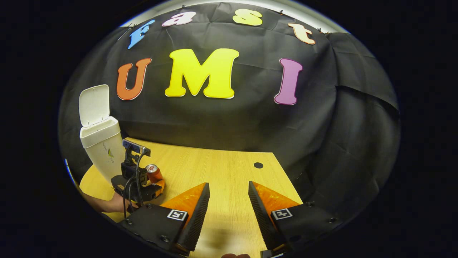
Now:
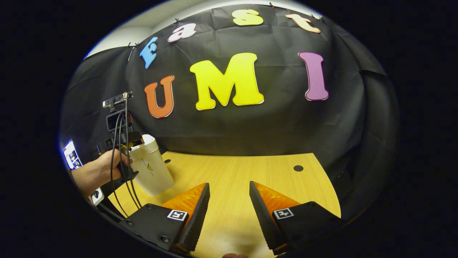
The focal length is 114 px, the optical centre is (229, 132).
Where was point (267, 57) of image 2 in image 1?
[249, 56]
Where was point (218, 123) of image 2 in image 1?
[183, 113]
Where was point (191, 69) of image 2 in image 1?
[170, 55]
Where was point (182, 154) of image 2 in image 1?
[142, 141]
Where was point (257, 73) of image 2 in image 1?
[234, 70]
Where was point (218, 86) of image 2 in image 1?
[192, 75]
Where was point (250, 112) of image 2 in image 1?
[218, 105]
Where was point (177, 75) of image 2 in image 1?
[155, 59]
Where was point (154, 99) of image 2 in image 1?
[125, 80]
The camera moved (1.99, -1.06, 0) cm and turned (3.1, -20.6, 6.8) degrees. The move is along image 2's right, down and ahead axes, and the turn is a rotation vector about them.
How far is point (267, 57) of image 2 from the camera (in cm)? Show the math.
In image 1: (249, 56)
Lens distortion: too large to triangulate
Estimated depth ≈ 38.0 cm
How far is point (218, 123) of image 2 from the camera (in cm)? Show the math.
In image 1: (183, 113)
Lens distortion: too large to triangulate
Estimated depth ≈ 58.7 cm
